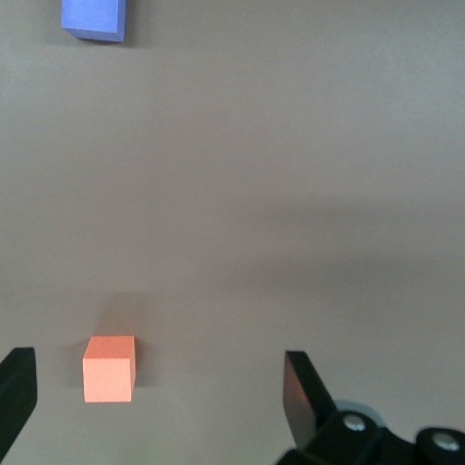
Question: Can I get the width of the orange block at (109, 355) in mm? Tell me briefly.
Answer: Probably around 65mm.

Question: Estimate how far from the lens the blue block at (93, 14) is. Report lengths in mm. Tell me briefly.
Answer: 450mm, roughly.

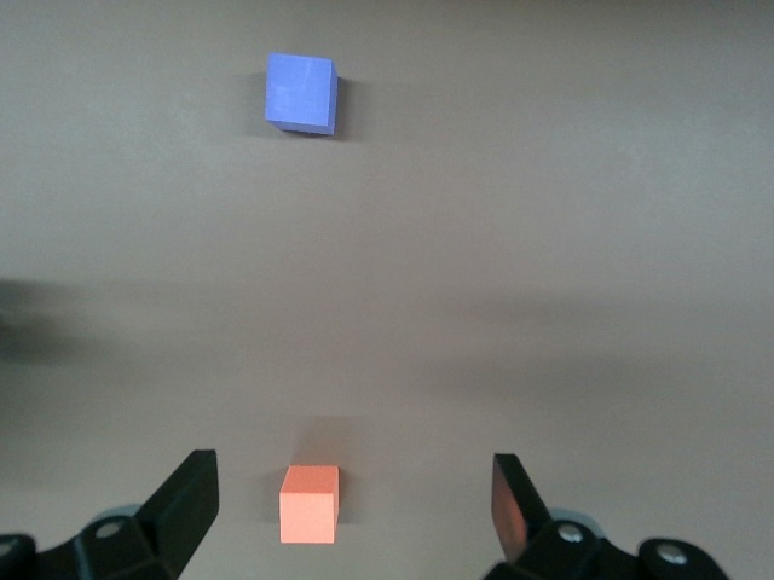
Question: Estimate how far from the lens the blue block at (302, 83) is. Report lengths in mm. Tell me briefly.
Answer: 436mm, roughly.

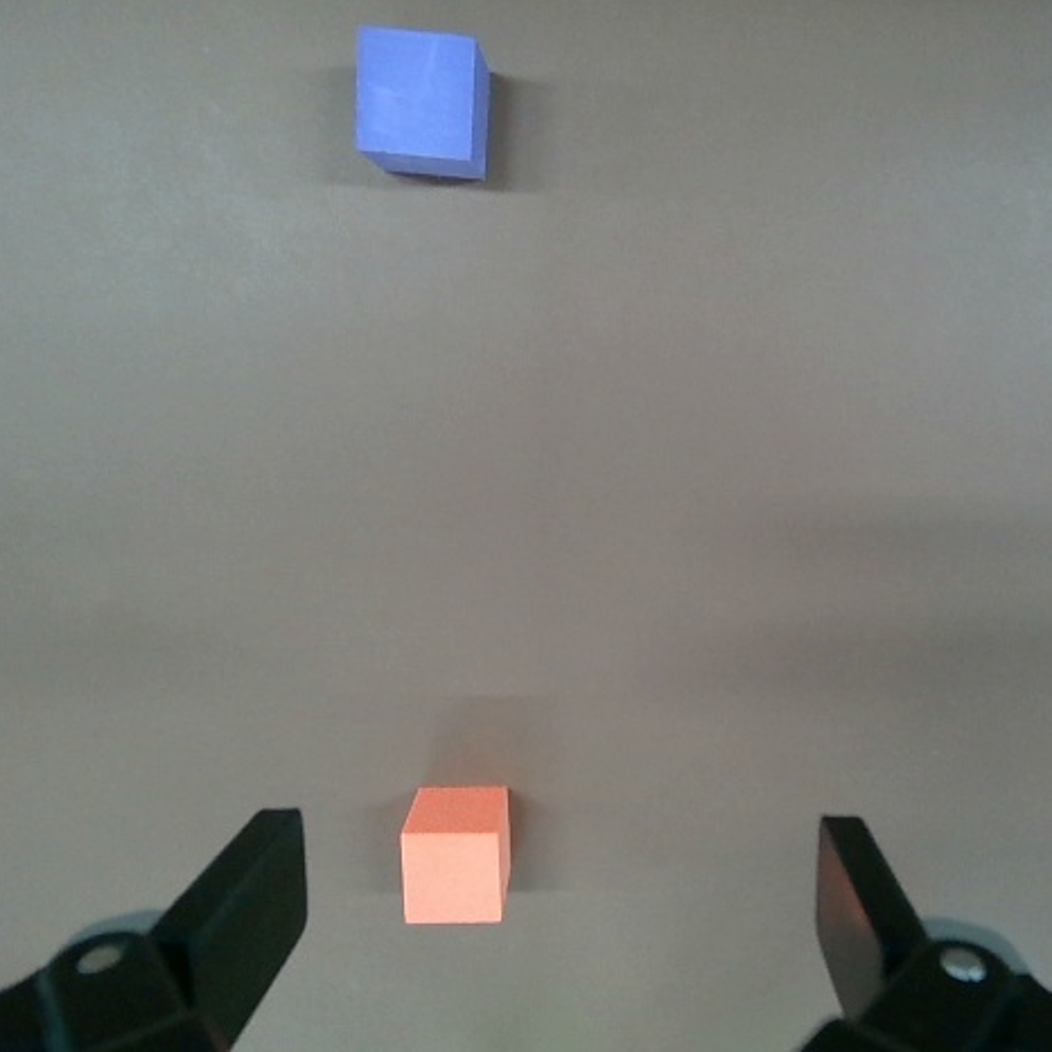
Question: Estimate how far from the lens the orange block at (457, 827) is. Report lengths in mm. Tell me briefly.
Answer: 545mm, roughly.

